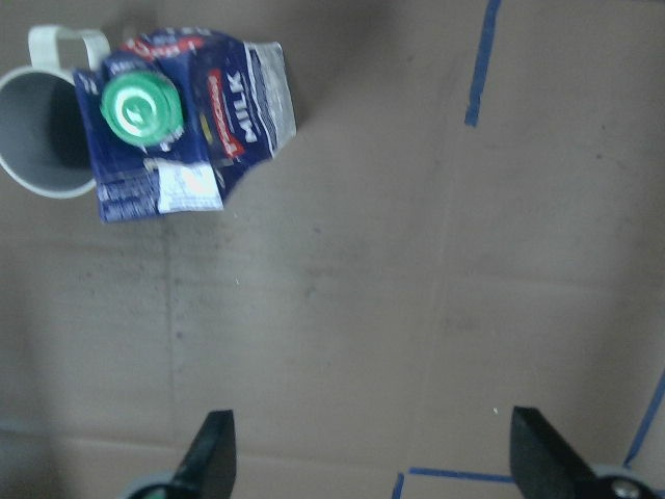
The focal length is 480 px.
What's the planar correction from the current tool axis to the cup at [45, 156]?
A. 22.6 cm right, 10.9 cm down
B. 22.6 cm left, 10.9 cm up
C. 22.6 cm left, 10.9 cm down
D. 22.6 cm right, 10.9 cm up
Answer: B
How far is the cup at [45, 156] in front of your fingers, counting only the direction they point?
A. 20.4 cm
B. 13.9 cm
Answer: A
